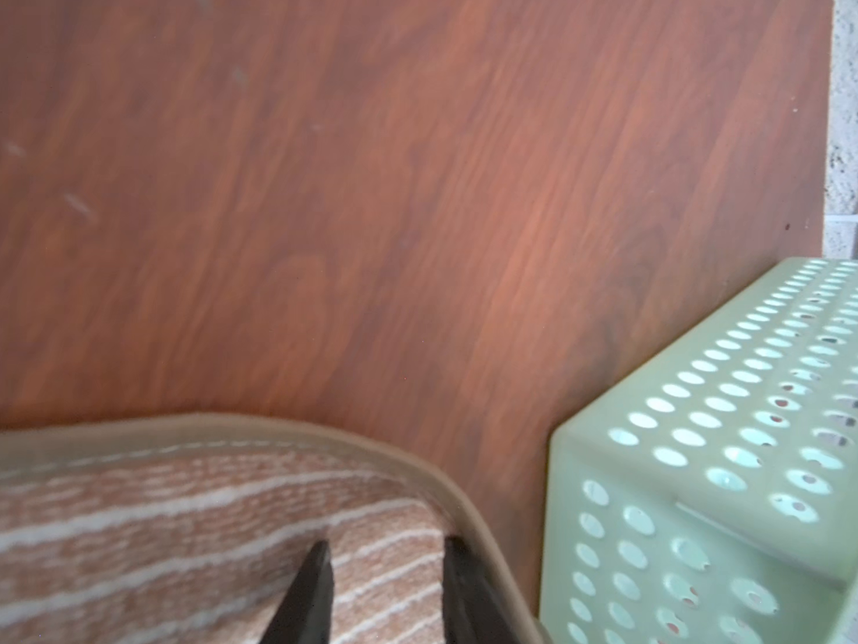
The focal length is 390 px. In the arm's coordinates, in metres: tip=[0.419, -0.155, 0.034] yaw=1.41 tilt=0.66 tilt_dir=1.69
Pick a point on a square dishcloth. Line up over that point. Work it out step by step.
Square dishcloth: pixel (83, 544)
Going straight down, the gripper lands at: (379, 529)
Offset right in the picture ≈ -0.056 m
Offset up in the picture ≈ 0.025 m (measured in the arm's xy plane; from this camera angle, the point appears below the landing spot)
Picture right, in the arm's axes = (cos(yaw), sin(yaw)) = (cos(1.41), sin(1.41)) = (0.160, 0.987)
Picture up, in the arm's axes = (-sin(yaw), cos(yaw)) = (-0.987, 0.160)
Move = offset right × picture right + offset up × picture up = -0.056 × (0.160, 0.987) + 0.025 × (-0.987, 0.160) = (-0.034, -0.051) m
Goal = tip + move = (0.419, -0.155) + (-0.034, -0.051) = (0.385, -0.206) m
Distance to move = √((-0.034)² + (-0.051)²) = 0.061 m
Lined up to begin with (within 0.02 m)? 0.061 ≥ 0.02, so no
